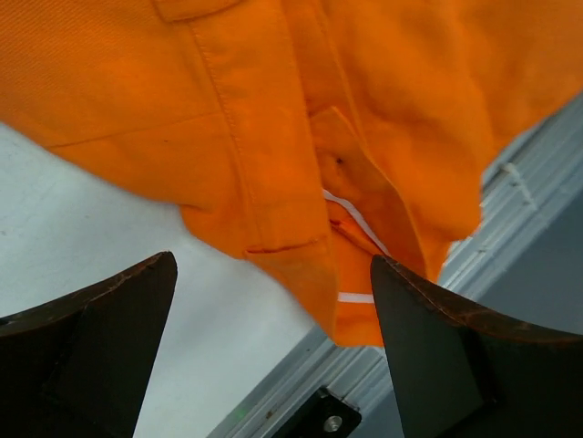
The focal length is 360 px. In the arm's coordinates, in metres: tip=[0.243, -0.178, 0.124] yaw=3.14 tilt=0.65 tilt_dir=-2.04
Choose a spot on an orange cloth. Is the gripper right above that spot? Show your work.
Orange cloth: at (230, 109)
Spot straight below the gripper: (236, 214)
Error right in the image ≈ -0.003 m
Error up in the image ≈ 0.060 m
Image right, in the arm's axes = (cos(yaw), sin(yaw)) = (cos(3.14), sin(3.14)) = (-1.000, 0.002)
Image up, in the arm's axes = (-sin(yaw), cos(yaw)) = (-0.002, -1.000)
Move = error right * image right + error up * image up = -0.003 * (-1.000, 0.002) + 0.060 * (-0.002, -1.000) = (0.003, -0.060) m
Target = tip + move = (0.243, -0.178) + (0.003, -0.060) = (0.246, -0.238) m
Distance to move = sqrt(0.003^2 + (-0.060)^2) = 0.060 m
Lined up (within 0.02 m)? 0.060 >= 0.02, so no
